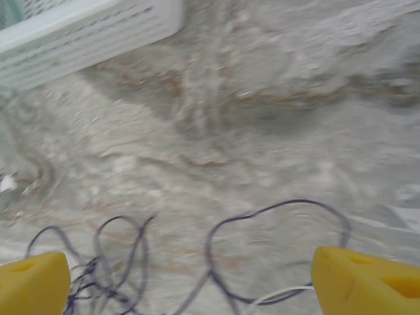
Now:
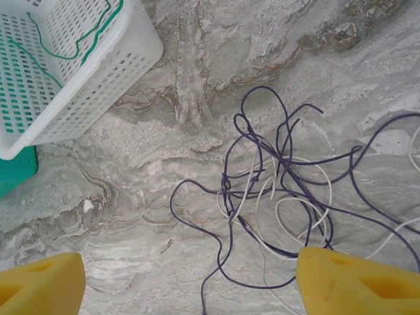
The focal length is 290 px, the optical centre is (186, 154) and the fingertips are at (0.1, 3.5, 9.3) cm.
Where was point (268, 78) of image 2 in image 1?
[303, 105]
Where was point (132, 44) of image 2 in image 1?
out of view
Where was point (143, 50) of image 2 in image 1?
[165, 13]
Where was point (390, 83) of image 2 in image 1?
out of view
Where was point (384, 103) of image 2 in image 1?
out of view
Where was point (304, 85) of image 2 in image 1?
[344, 128]
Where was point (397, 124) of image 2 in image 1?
out of view
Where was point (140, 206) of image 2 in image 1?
[89, 207]
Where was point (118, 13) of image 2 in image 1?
out of view
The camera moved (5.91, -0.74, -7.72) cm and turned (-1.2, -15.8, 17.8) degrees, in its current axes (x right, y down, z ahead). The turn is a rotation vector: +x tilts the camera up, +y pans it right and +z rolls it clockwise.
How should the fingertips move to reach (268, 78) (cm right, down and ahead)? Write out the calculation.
Match in image 1: (303, 105)
Lens distortion: small
With the camera's turn undone = (303, 105) rotated by (1.2, 15.8, -17.8) degrees = (383, 38)
Parallax in x = 383 - 268 = 115 px
Pixels from centre = 383 - 186 = 197 px
Depth = (focal length * move right - pixels from centre * move ahead) / parallax = (290 * 5.91 - 197 * (-7.72)) / 115 = (1713.9 - (-1520.84)) / 115 = 3234.74 / 115 = 28.1 cm
Right of the camera = (x - centre x) * depth / focal length = (268 - 186) * 28.1 / 290 = 7.9 cm
Down from the camera = (y - centre y) * depth / focal length = (78 - 154) * 28.1 / 290 = -7.4 cm
Offset = (right, down, depth) - fingertips = (7.9, -7.4, 28.1) - (0.1, 3.5, 9.3) = (7.8, -10.9, 18.8) cm
Between the fingers? no
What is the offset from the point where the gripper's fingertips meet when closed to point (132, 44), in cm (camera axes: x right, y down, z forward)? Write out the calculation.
Match in image 1: out of view, so can't triangulate
Depth by eye ≈ 29.1 cm
Right of the camera = (x - centre x) * depth / focal length = (132 - 186) * 29.1 / 290 = -5.4 cm
Down from the camera = (y - centre y) * depth / focal length = (44 - 154) * 29.1 / 290 = -11.0 cm
Offset = (right, down, depth) - fingertips = (-5.4, -11.0, 29.1) - (0.1, 3.5, 9.3) = (-5.5, -14.5, 19.8) cm
Between the fingers? no
